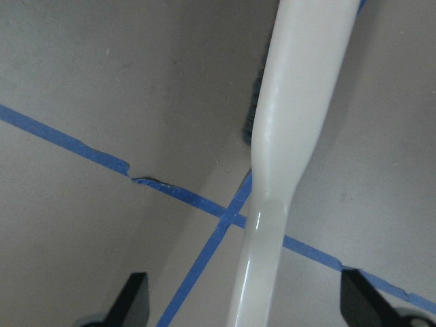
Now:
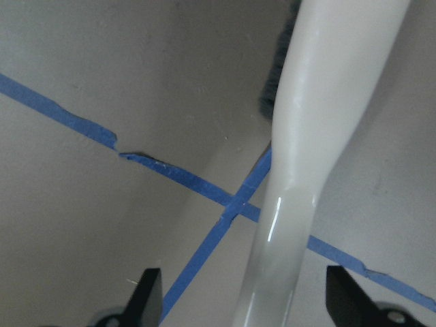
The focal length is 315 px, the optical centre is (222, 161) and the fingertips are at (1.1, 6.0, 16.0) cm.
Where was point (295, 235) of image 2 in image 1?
[272, 240]
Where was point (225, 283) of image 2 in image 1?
[223, 284]
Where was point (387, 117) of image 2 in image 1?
[345, 138]
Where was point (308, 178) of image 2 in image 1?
[282, 192]
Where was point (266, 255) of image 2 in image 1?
[250, 258]
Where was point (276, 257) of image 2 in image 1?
[258, 260]
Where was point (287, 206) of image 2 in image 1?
[265, 215]
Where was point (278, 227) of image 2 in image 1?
[259, 233]
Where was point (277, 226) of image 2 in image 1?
[258, 233]
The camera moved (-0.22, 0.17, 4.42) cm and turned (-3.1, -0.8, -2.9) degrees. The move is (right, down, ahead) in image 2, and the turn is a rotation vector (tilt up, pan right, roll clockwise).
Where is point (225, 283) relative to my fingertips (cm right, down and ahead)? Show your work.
Same point in image 1: (223, 284)
Lens distortion: small
Corrected for the turn = (223, 284) rotated by (3.1, 0.8, 2.9) degrees = (222, 265)
Parallax in y = 265 − 283 = -18 px
Pixels from centre = 265 − 161 = 104 px
Depth = (focal length × move down − pixels from centre × move ahead) / parallax = (315 × 0.17 − 104 × 4.42) / (-18) = (53.55 − 459.68) / (-18) = -406.13 / (-18) = 22.6 cm
Right of the camera = (x − centre x) × depth / focal length = (225 − 222) × 22.6 / 315 = 0.2 cm
Down from the camera = (y − centre y) × depth / focal length = (283 − 161) × 22.6 / 315 = 8.8 cm
Offset = (right, down, depth) − fingertips = (0.2, 8.8, 22.6) − (1.1, 6.0, 16.0) = (-0.9, 2.8, 6.6) cm
Between the fingers? no
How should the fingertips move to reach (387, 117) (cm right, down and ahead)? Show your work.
Same point in image 1: (345, 138)
Lens distortion: small
Corrected for the turn = (345, 138) rotated by (3.1, 0.8, 2.9) degrees = (352, 127)
Parallax in x = 352 − 387 = -35 px
Pixels from centre = 352 − 222 = 130 px
Depth = (focal length × move right − pixels from centre × move ahead) / parallax = (315 × (-0.22) − 130 × 4.42) / (-35) = (-69.3 − 574.6) / (-35) = -643.9 / (-35) = 18.4 cm
Right of the camera = (x − centre x) × depth / focal length = (387 − 222) × 18.4 / 315 = 9.6 cm
Down from the camera = (y − centre y) × depth / focal length = (117 − 161) × 18.4 / 315 = -2.6 cm
Offset = (right, down, depth) − fingertips = (9.6, -2.6, 18.4) − (1.1, 6.0, 16.0) = (8.5, -8.6, 2.4) cm
Between the fingers? no
